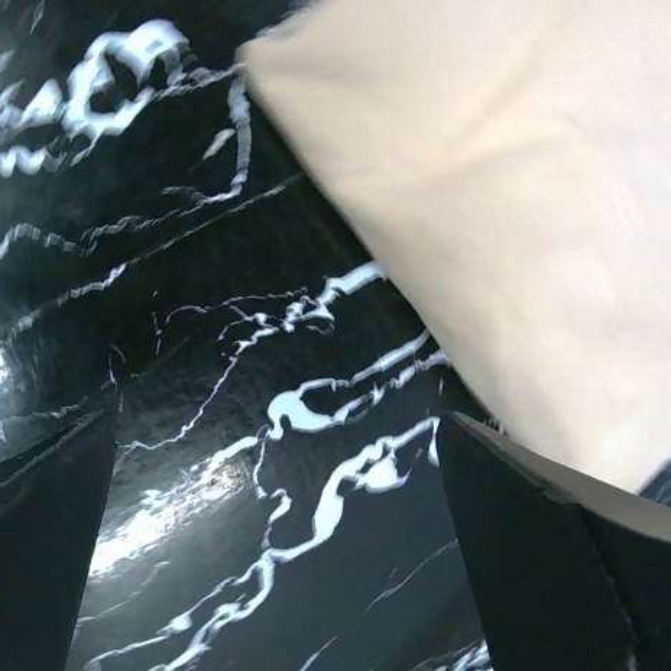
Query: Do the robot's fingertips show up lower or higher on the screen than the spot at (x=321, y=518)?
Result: Higher.
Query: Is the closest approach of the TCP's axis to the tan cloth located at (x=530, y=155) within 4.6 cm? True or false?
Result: False.
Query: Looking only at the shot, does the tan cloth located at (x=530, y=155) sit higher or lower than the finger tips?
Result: Higher.
